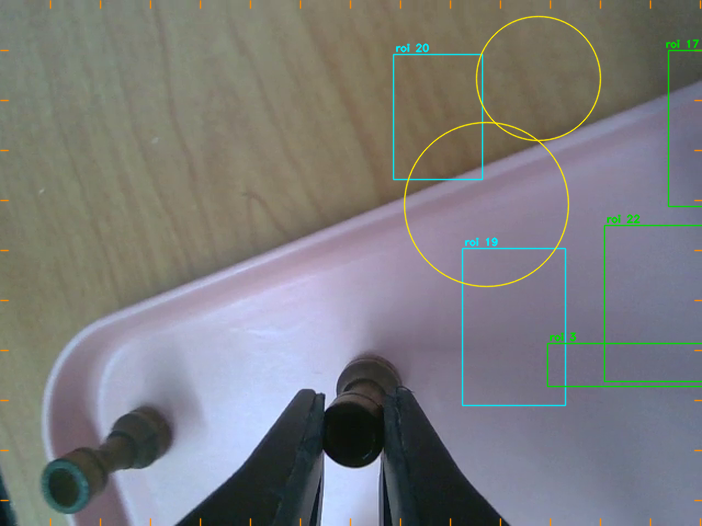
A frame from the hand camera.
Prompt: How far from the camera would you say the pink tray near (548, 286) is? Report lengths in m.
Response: Approximately 0.11 m.

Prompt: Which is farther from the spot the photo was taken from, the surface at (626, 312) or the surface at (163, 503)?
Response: The surface at (163, 503).

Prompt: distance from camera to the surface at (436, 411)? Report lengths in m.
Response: Approximately 0.11 m.

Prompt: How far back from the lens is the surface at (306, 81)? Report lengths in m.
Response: Approximately 0.12 m.

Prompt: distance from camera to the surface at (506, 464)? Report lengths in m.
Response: Approximately 0.11 m.

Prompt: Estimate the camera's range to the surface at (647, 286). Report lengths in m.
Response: Approximately 0.10 m.

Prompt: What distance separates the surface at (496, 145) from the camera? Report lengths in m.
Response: Approximately 0.11 m.

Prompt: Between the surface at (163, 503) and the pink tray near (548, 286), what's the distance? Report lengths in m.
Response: Approximately 0.13 m.

